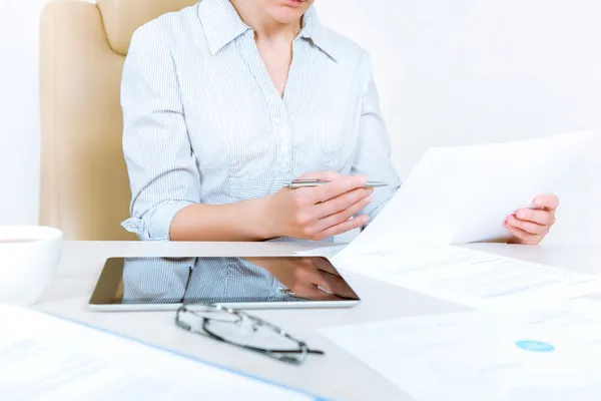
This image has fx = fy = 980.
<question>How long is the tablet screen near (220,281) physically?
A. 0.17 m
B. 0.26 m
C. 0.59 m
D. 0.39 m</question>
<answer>B</answer>
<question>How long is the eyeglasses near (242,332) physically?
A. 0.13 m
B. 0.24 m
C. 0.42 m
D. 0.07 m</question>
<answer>A</answer>
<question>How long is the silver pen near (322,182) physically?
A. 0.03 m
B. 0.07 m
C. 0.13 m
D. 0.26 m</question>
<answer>C</answer>
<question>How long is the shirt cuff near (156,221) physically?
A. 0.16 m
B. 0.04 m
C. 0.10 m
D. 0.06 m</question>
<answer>C</answer>
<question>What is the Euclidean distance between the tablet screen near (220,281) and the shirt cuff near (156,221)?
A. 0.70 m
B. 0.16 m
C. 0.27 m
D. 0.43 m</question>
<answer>D</answer>
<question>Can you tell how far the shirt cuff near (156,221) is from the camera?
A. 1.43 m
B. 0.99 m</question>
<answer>A</answer>
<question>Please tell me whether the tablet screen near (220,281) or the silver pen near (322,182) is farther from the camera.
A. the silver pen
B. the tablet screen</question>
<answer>A</answer>
